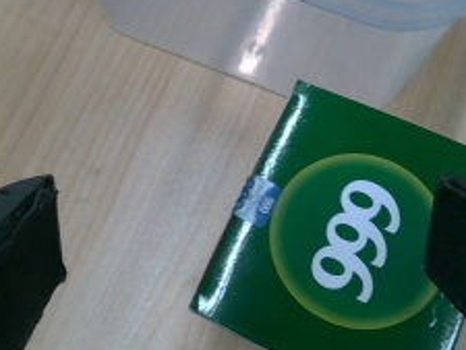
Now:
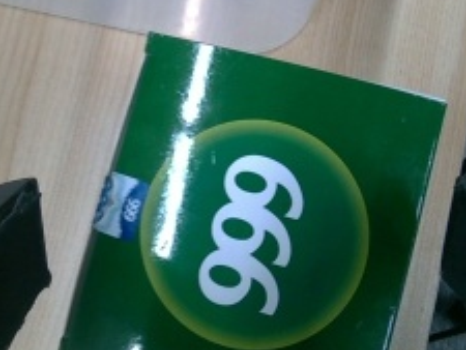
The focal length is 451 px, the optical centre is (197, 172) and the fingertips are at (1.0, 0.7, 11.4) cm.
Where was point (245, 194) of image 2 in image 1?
[355, 208]
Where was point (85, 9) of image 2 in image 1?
[213, 56]
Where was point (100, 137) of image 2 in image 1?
[207, 159]
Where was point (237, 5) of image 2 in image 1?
[338, 75]
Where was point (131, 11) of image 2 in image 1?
[250, 64]
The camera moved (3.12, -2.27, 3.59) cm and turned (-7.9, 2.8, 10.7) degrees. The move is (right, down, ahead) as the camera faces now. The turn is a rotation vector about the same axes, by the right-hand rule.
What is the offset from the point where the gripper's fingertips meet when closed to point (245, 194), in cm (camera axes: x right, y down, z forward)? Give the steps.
In image 1: (355, 208)
Lens distortion: small
With the camera's turn undone = (355, 208) rotated by (7.9, -2.8, -10.7) degrees = (329, 118)
Shift in x = 329 - 245 = 84 px
Pixels from centre = 329 - 197 = 132 px
Depth = (focal length · move right - pixels from centre · move ahead) / shift = (451 · 3.12 - 132 · 3.59) / 84 = (1407.12 - 473.88) / 84 = 933.24 / 84 = 11.1 cm
Right of the camera = (x - centre x) · depth / focal length = (245 - 197) · 11.1 / 451 = 1.2 cm
Down from the camera = (y - centre y) · depth / focal length = (194 - 172) · 11.1 / 451 = 0.5 cm
From the fingertips = (right, down, depth) - fingertips = (1.2, 0.5, 11.1) - (1.0, 0.7, 11.4) = (0.2, -0.2, -0.3) cm
Between the fingers? yes
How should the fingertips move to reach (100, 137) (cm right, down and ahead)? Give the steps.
In image 1: (207, 159)
Lens distortion: small
With the camera's turn undone = (207, 159) rotated by (7.9, -2.8, -10.7) degrees = (177, 97)
Shift in x = 177 - 100 = 77 px
Pixels from centre = 177 - 197 = -20 px
Depth = (focal length · move right - pixels from centre · move ahead) / shift = (451 · 3.12 - (-20) · 3.59) / 77 = (1407.12 - (-71.8)) / 77 = 1478.92 / 77 = 19.2 cm
Right of the camera = (x - centre x) · depth / focal length = (100 - 197) · 19.2 / 451 = -4.1 cm
Down from the camera = (y - centre y) · depth / focal length = (137 - 172) · 19.2 / 451 = -1.5 cm
From the fingertips = (right, down, depth) - fingertips = (-4.1, -1.5, 19.2) - (1.0, 0.7, 11.4) = (-5.1, -2.2, 7.8) cm
Between the fingers? no
